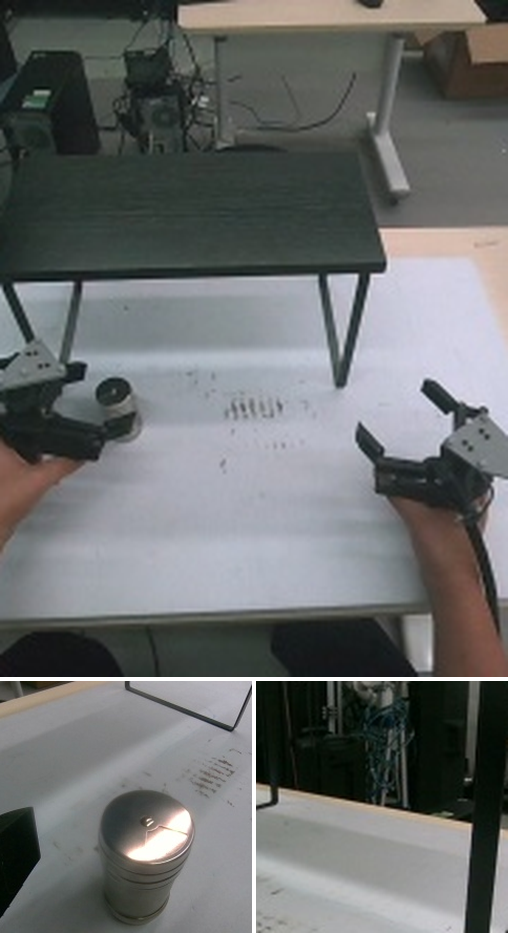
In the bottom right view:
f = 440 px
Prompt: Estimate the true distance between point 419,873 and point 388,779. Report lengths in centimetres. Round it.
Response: 211 cm

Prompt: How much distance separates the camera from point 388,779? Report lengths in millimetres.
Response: 2446 mm

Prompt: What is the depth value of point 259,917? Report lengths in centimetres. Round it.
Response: 27 cm

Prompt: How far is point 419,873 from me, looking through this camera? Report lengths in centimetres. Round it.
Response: 34 cm

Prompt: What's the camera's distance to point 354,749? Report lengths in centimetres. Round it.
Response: 202 cm

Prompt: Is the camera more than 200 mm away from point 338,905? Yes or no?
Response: yes

